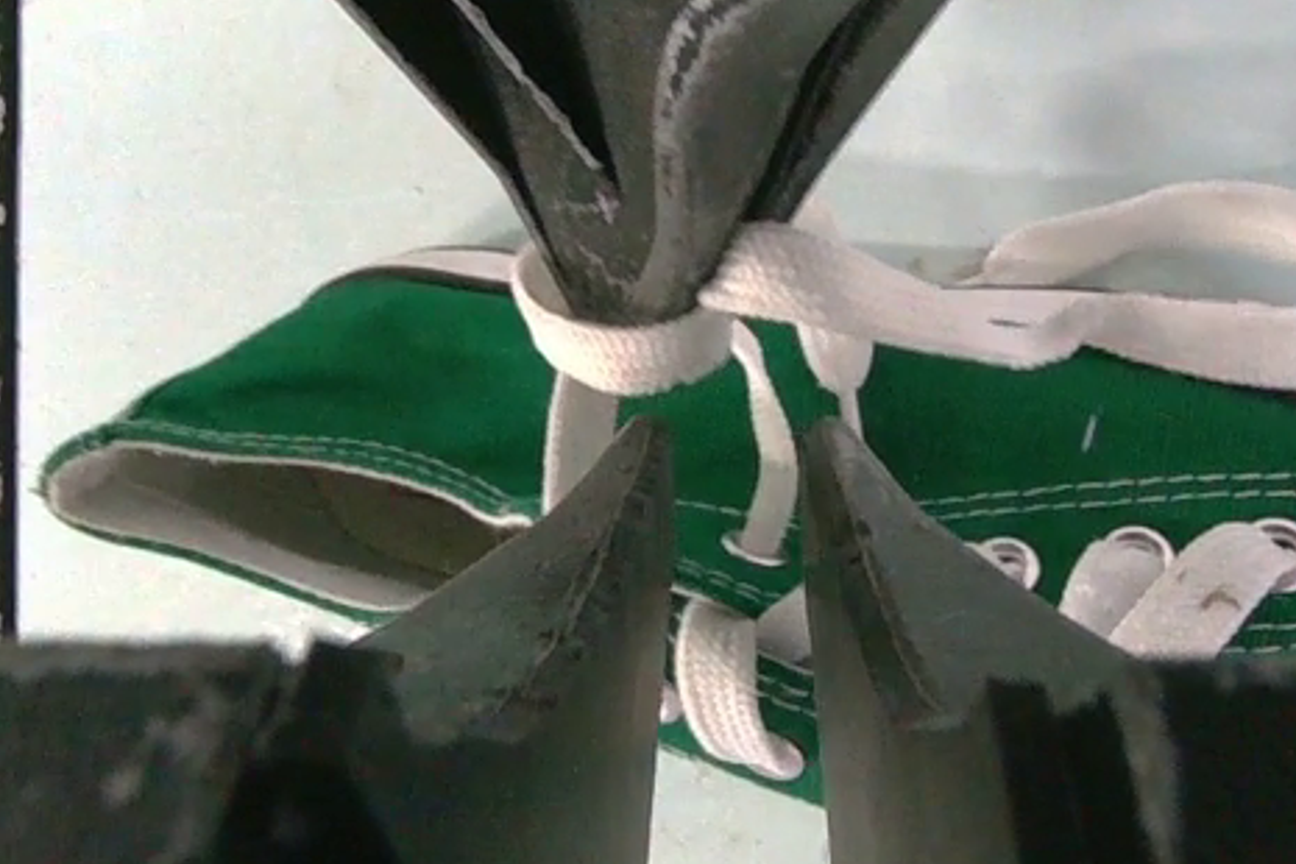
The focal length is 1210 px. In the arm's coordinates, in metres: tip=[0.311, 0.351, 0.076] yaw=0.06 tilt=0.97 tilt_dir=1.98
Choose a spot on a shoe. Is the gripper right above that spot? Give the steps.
Shoe: at (1238, 475)
Going straight down, the gripper lands at: (779, 426)
Gap right in the image ≈ 0.056 m
Gap up in the image ≈ -0.006 m
Image right, in the arm's axes = (cos(yaw), sin(yaw)) = (cos(0.06), sin(0.06)) = (0.998, 0.060)
Image up, in the arm's axes = (-sin(yaw), cos(yaw)) = (-0.060, 0.998)
Move = gap right × image right + gap up × image up = 0.056 × (0.998, 0.060) + (-0.006) × (-0.060, 0.998) = (0.056, -0.003) m
New position = tip + move = (0.311, 0.351) + (0.056, -0.003) = (0.367, 0.348) m
Length of the move = √(0.056² + (-0.003)²) = 0.056 m
Lined up (within 0.02 m)? 0.056 ≥ 0.02, so no
